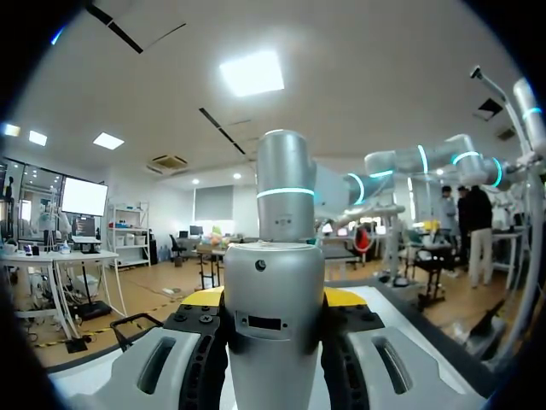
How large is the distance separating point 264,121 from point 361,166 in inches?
116.77

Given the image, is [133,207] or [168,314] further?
[133,207]

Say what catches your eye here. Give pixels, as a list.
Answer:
- silver probe (273, 350)

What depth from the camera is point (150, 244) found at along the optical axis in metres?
3.982

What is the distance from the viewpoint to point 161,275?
3.099 metres

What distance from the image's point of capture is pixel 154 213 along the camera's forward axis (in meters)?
4.481

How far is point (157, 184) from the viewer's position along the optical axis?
15.102ft

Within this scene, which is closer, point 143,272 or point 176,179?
point 143,272

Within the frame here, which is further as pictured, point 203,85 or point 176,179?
point 176,179

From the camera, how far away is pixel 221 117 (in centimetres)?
232.8

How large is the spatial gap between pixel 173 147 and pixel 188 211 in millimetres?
3349

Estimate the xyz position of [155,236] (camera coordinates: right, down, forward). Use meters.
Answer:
(-3.601, 0.733, 4.453)

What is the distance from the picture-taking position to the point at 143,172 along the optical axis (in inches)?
158.79

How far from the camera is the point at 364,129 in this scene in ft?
8.738

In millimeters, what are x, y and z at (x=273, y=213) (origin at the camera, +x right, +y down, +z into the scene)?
(-6, 4, 277)

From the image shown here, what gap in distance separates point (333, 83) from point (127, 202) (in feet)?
16.751

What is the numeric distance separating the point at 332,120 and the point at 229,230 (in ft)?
14.025

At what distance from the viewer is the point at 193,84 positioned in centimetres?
155.7
